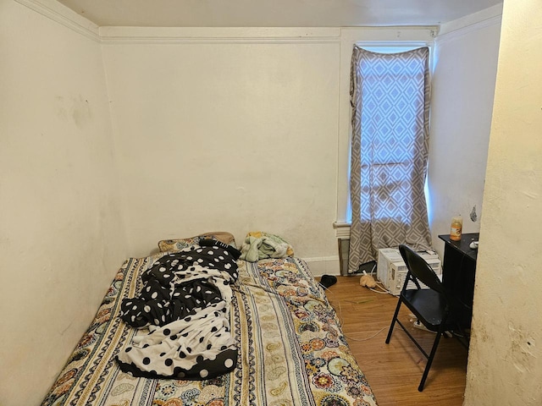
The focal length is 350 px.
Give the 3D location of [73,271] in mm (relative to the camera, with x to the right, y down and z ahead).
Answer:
(-1132, 395, 1979)

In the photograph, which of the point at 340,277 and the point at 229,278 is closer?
the point at 229,278

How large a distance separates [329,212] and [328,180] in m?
0.31

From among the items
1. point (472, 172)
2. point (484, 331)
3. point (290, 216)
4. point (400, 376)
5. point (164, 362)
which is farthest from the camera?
point (290, 216)

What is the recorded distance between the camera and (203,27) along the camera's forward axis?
9.10ft

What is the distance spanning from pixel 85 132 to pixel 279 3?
153cm

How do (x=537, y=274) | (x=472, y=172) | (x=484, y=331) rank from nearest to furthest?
(x=537, y=274)
(x=484, y=331)
(x=472, y=172)

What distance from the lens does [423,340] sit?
94.6 inches

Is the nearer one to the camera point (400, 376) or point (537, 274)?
point (537, 274)

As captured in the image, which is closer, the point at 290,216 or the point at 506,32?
the point at 506,32

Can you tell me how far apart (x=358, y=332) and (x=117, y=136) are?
8.16 ft

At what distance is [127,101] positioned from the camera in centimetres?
287

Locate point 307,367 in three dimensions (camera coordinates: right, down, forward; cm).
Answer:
(18, 81, 170)

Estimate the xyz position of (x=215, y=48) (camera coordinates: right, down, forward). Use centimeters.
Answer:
(-46, -127, 284)

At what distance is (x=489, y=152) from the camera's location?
1.25 meters

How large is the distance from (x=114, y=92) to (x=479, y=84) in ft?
9.24

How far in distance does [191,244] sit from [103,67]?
161 cm

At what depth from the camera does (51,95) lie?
1878 mm

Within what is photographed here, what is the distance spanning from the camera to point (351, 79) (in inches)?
118

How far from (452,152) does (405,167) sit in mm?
437

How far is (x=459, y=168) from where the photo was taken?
2.78 metres

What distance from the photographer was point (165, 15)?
2.44 m

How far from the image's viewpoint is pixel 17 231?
1.50 meters
